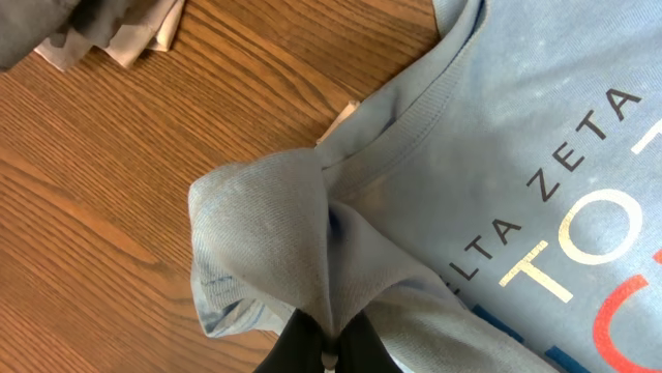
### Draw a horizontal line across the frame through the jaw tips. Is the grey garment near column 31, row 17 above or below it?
above

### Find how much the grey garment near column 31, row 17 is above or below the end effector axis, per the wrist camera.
0.075m up

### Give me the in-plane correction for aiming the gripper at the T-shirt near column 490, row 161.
0.080m right, 0.010m up

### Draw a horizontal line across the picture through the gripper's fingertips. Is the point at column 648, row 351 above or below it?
below

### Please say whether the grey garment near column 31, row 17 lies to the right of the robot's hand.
no

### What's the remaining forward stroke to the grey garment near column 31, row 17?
0.070m

